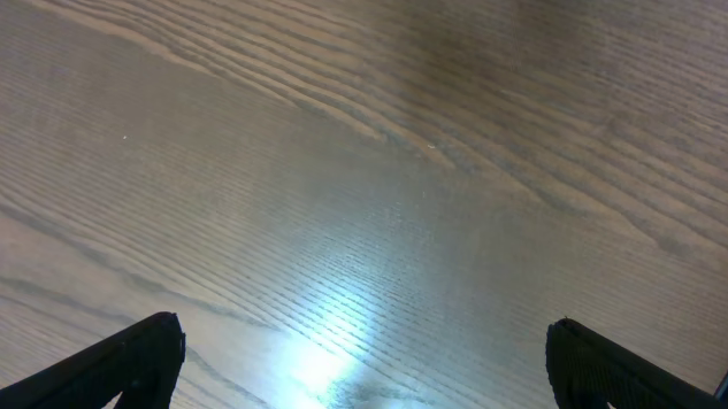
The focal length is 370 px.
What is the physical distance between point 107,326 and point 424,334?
11.46 inches

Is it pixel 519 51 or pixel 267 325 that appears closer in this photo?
pixel 519 51

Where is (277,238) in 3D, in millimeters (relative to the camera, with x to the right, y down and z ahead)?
(-73, 29, 317)

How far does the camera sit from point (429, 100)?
29.4cm

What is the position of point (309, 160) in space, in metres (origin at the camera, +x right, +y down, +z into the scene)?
(-0.045, -0.037, 0.310)

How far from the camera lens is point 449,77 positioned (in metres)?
0.291

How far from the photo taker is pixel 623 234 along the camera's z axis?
0.278 meters

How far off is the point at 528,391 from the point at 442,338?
79 mm

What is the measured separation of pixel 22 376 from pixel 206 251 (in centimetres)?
23.3

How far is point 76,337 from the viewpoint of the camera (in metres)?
0.350

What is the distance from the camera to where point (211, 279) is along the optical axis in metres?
0.327

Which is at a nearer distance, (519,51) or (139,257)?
(519,51)

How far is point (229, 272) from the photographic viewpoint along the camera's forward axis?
0.325 m

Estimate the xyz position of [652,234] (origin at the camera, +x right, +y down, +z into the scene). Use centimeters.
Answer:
(21.6, 2.3, 27.5)

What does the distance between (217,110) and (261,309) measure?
17.5 cm

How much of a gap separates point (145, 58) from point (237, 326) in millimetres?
249

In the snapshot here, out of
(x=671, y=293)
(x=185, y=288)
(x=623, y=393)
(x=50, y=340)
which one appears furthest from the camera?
(x=50, y=340)

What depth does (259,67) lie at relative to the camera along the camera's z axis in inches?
12.29

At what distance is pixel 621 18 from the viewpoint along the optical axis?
0.271 metres

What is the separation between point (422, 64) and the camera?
0.293 m

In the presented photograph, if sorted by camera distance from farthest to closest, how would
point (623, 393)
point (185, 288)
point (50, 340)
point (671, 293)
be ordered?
1. point (50, 340)
2. point (185, 288)
3. point (671, 293)
4. point (623, 393)

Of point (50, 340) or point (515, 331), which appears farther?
point (50, 340)

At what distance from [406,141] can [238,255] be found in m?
0.172
